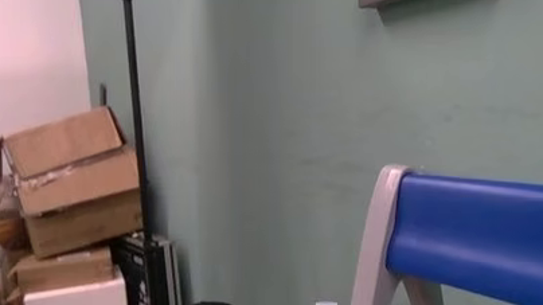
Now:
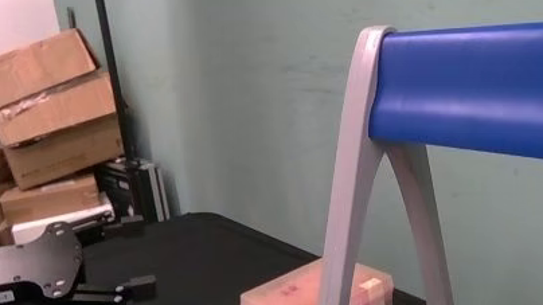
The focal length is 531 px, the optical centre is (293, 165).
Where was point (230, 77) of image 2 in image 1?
[251, 165]
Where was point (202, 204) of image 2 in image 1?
[215, 287]
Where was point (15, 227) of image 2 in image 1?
[27, 296]
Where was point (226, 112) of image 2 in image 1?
[245, 197]
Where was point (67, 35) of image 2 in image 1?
[98, 112]
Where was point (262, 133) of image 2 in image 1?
[279, 222]
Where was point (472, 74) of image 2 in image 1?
[484, 224]
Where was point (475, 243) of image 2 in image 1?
out of view
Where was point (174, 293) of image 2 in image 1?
out of view
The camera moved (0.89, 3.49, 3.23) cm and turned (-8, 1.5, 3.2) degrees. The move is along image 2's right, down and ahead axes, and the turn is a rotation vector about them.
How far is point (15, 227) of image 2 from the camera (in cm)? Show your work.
Same point in image 1: (27, 296)
Lens distortion: small
Without the rotation = (27, 296) rotated by (8, -1.5, -3.2) degrees = (22, 235)
Parallax in y = 235 - 227 = 8 px, too small to triangulate
Depth ≈ 160.6 cm
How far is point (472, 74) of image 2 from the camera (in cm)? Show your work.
Same point in image 1: (484, 224)
Lens distortion: small
Without the rotation = (484, 224) rotated by (8, -1.5, -3.2) degrees = (469, 139)
Parallax in y = 139 - 74 = 65 px
Pixels from centre = 139 - 165 = -26 px
Depth = (focal length · move down - pixels from centre · move ahead) / parallax = (531 · 3.49 - (-26) · 3.23) / 65 = (1853.19 - (-83.98)) / 65 = 1937.17 / 65 = 29.8 cm
